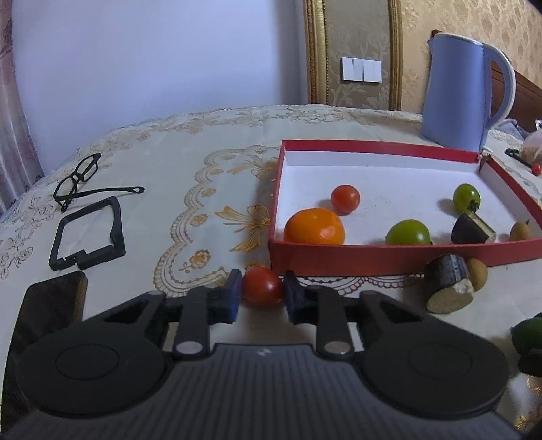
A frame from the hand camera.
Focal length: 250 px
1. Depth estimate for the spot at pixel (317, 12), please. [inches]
about 25 inches
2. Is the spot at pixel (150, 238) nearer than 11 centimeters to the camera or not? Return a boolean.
false
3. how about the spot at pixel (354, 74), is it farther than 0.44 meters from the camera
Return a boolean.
true
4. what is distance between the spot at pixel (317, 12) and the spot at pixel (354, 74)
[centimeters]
about 28 centimeters
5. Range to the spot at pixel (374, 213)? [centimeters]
about 23 centimeters
